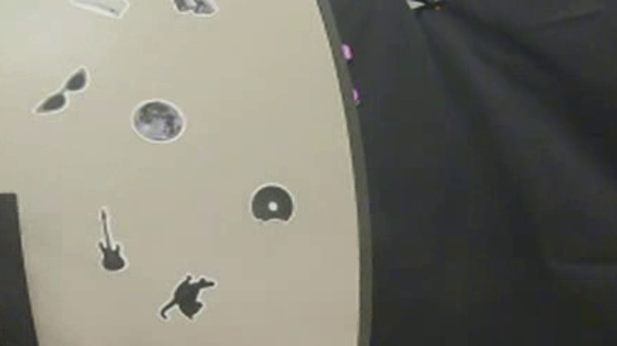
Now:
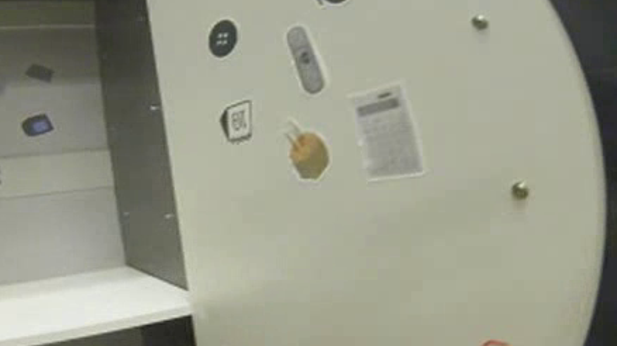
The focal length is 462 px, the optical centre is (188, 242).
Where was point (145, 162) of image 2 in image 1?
hidden
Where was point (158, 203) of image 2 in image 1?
hidden
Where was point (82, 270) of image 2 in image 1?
hidden
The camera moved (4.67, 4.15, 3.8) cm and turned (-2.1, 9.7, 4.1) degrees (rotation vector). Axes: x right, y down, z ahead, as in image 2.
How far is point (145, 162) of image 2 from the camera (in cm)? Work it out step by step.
In image 1: hidden, so can't triangulate
Depth ≈ 62.2 cm
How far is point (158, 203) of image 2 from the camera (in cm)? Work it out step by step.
In image 1: hidden, so can't triangulate
Depth ≈ 61.5 cm
